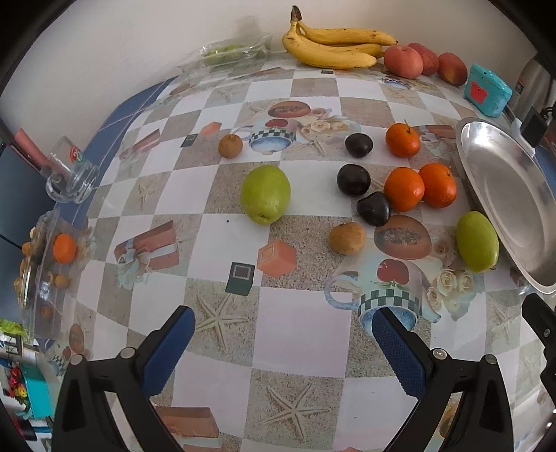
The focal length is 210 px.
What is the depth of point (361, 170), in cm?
15.8
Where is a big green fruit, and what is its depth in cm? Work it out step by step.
Position in the image: (265, 188)
Edge pixels: (241, 191), (290, 198)
Apparent span = √((290 − 241)² + (198 − 191)²) = 49 px
Actual span ≈ 3.7 cm
Depth = focal length × actual span / apparent span = 210 × 3.7 / 49 = 15.9 cm
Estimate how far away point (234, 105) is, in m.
0.254
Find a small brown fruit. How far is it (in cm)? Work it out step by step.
Position in the image: (348, 237)
Edge pixels: (328, 238), (366, 238)
Apparent span = 366 − 328 = 38 px
Actual span ≈ 2.6 cm
Depth = focal length × actual span / apparent span = 210 × 2.6 / 38 = 14.4 cm
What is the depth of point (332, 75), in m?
0.252
